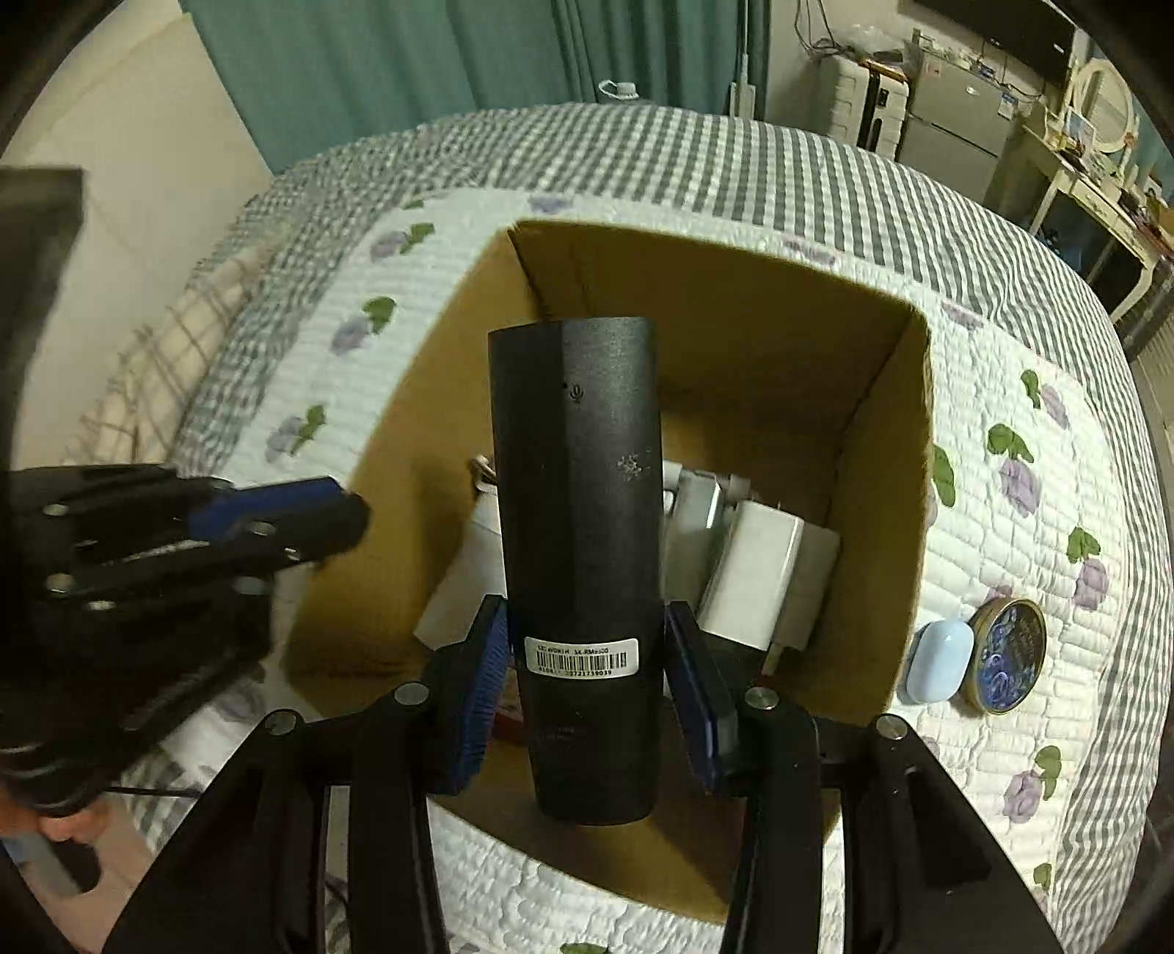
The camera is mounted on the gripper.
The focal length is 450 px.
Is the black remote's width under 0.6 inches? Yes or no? no
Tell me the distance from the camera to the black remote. 3.8 inches
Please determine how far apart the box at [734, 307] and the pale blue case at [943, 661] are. 8.6 inches
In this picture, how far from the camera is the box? 6.9 inches
